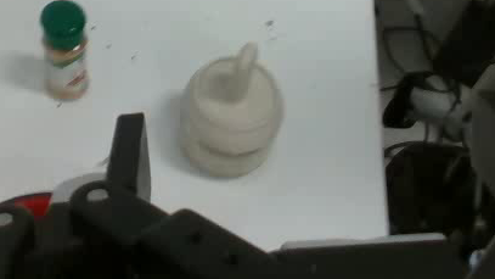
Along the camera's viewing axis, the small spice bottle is 575 mm out.
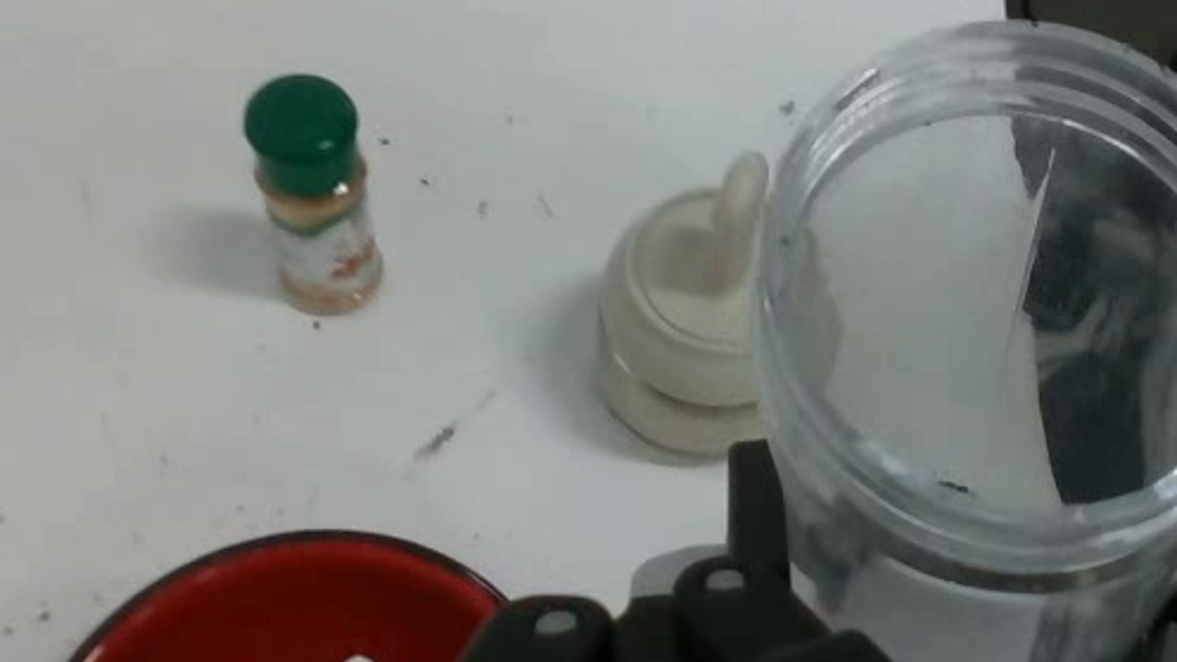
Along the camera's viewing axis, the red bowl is 452 mm out.
